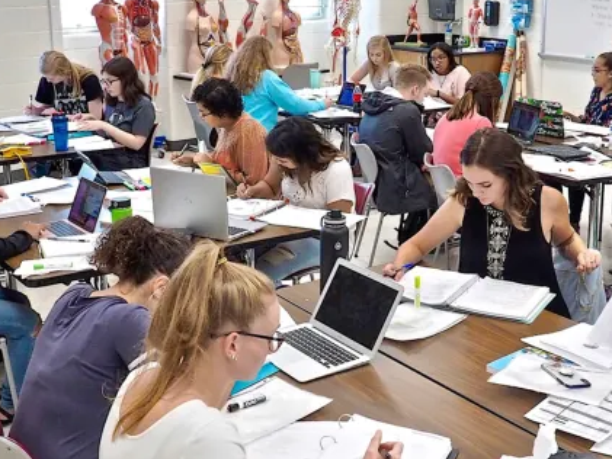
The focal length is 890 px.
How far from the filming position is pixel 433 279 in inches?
108

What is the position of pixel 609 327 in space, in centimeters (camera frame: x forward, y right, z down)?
(220, 75, 24)

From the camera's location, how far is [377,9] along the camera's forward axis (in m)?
9.53

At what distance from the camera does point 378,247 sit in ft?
18.5

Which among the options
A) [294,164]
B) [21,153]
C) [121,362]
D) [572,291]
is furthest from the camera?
[21,153]

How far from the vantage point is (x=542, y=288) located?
104 inches

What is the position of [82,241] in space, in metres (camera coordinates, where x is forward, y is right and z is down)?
(3.28, -0.83, 0.05)

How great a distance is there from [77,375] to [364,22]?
829 centimetres

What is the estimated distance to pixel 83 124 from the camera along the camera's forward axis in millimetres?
5205

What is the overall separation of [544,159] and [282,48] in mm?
4466

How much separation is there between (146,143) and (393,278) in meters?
2.84

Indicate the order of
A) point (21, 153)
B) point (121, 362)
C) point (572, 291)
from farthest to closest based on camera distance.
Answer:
point (21, 153)
point (572, 291)
point (121, 362)

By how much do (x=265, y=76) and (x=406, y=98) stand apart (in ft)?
2.92

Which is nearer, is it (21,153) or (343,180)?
(343,180)

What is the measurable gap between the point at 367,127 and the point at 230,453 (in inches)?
152

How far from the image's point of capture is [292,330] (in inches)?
94.0

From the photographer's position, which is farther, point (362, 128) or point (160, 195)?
point (362, 128)

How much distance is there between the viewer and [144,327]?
1985 mm

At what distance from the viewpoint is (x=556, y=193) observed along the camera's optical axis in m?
2.91

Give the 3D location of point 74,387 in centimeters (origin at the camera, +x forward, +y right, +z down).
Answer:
(193, -51, 35)

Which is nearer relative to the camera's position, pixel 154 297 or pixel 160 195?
pixel 154 297

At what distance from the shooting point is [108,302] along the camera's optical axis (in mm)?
2036

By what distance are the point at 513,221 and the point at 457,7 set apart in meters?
6.98
